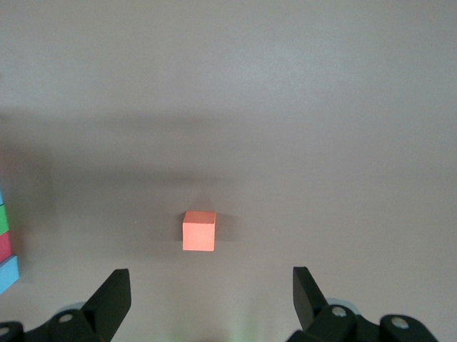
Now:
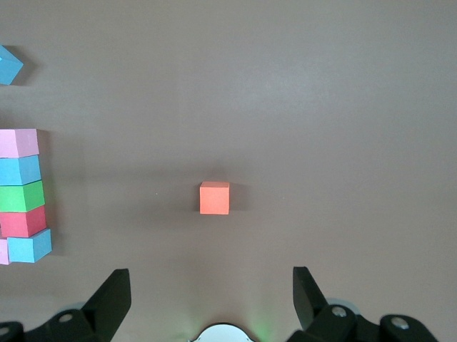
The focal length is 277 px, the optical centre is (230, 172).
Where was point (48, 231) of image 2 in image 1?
[15, 258]
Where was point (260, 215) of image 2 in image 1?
[248, 246]
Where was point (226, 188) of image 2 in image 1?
[212, 224]
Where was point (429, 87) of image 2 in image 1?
[436, 120]
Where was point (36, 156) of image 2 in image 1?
out of view
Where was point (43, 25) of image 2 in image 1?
out of view
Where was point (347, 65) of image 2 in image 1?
[350, 91]
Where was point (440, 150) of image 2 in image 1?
[441, 185]
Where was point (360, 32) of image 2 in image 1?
[368, 55]
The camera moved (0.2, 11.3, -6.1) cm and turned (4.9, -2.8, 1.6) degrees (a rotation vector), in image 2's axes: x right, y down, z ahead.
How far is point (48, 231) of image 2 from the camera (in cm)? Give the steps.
Match in image 1: (15, 258)
Lens distortion: small
Without the rotation = (15, 258) rotated by (-4.9, 2.8, -1.6) degrees = (32, 287)
Shift in y = 287 - 231 = 56 px
Pixels from centre = 287 - 172 = 115 px
Depth = (focal length · move down - pixels from centre · move ahead) / shift = (277 · 11.3 - 115 · (-6.1)) / 56 = (3130.1 - (-701.5)) / 56 = 3831.6 / 56 = 68.4 cm
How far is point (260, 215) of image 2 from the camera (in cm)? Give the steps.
Match in image 1: (248, 246)
Lens distortion: small
Without the rotation = (248, 246) rotated by (-4.9, 2.8, -1.6) degrees = (265, 272)
Shift in y = 272 - 215 = 57 px
Pixels from centre = 272 - 172 = 100 px
Depth = (focal length · move down - pixels from centre · move ahead) / shift = (277 · 11.3 - 100 · (-6.1)) / 57 = (3130.1 - (-610)) / 57 = 3740.1 / 57 = 65.6 cm
